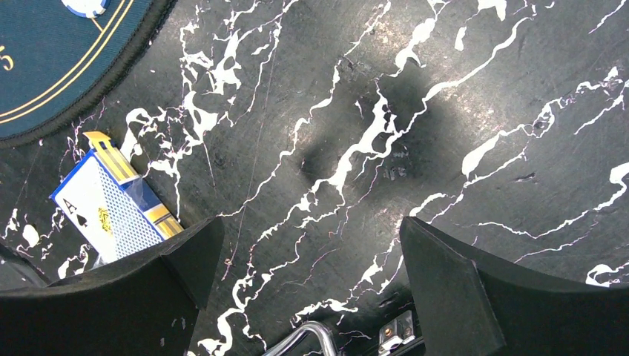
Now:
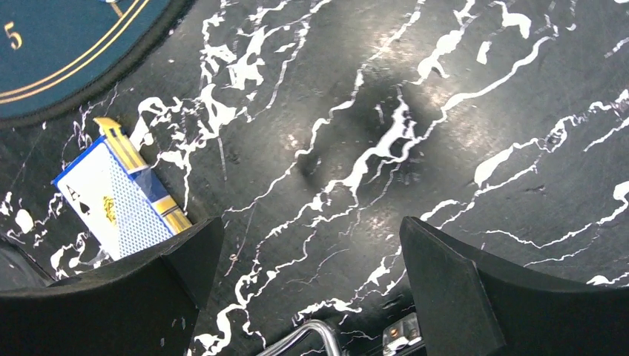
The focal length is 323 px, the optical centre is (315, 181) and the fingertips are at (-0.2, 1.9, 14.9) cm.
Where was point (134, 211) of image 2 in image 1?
[128, 220]
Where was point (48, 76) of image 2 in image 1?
[40, 95]
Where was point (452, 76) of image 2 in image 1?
[429, 66]
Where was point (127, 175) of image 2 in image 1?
[118, 186]
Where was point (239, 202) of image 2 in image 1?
[228, 207]
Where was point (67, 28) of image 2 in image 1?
[53, 46]
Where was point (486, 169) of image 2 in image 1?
[472, 159]
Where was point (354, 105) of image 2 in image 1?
[333, 102]
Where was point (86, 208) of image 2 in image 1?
[83, 220]
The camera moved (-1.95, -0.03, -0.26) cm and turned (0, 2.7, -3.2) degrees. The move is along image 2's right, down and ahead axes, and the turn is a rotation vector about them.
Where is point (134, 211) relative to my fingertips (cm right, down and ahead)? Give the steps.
Same point in image 1: (128, 220)
Lens distortion: small
Corrected for the turn = (128, 220) rotated by (0, -2.7, 3.2) degrees = (105, 210)
Shift in x = 105 − 134 = -29 px
Pixels from centre = 105 − 315 = -210 px
Depth = (focal length × move right − pixels from centre × move ahead) ÷ shift = (323 × (-1.95) − (-210) × (-0.26)) ÷ (-29) = (-629.85 − 54.6) ÷ (-29) = -684.45 ÷ (-29) = 23.6 cm
Right of the camera = (x − centre x) × depth ÷ focal length = (134 − 315) × 23.6 ÷ 323 = -13.2 cm
Down from the camera = (y − centre y) × depth ÷ focal length = (211 − 181) × 23.6 ÷ 323 = 2.2 cm
Offset = (right, down, depth) − fingertips = (-13.2, 2.2, 23.6) − (-0.2, 1.9, 14.9) = (-13.0, 0.3, 8.7) cm
Would closing now pinch that exact spot? no
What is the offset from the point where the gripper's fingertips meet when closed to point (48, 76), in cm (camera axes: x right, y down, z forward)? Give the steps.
Same point in image 1: (40, 95)
Lens distortion: small
Corrected for the turn = (40, 95) rotated by (0, -2.7, 3.2) degrees = (18, 75)
Shift in x = 18 − 48 = -30 px
Pixels from centre = 18 − 315 = -297 px
Depth = (focal length × move right − pixels from centre × move ahead) ÷ shift = (323 × (-1.95) − (-297) × (-0.26)) ÷ (-30) = (-629.85 − 77.22) ÷ (-30) = -707.07 ÷ (-30) = 23.6 cm
Right of the camera ≈ -19.8 cm
Down from the camera ≈ -7.8 cm
Offset = (right, down, depth) − fingertips = (-19.8, -7.8, 23.6) − (-0.2, 1.9, 14.9) = (-19.6, -9.7, 8.7) cm
Would closing now pinch that exact spot? no
